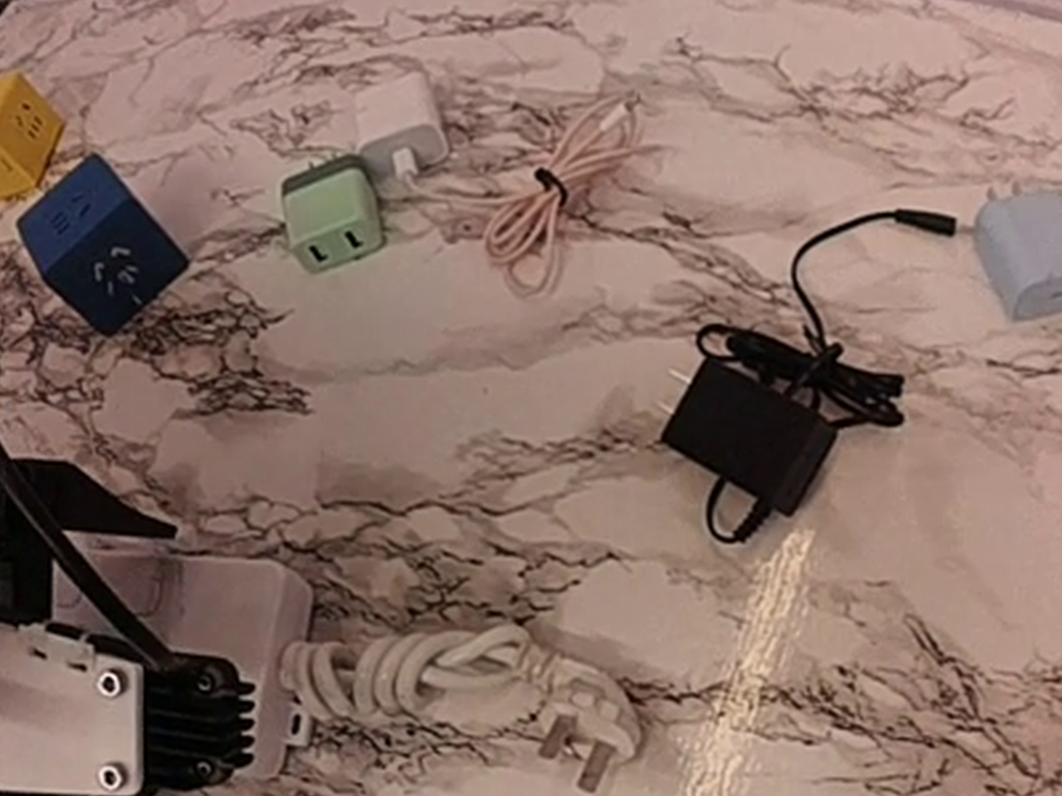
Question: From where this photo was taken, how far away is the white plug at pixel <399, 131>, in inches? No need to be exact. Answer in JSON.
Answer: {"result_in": 16}

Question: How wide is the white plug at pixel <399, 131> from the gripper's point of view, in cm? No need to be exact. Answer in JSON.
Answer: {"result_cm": 4}

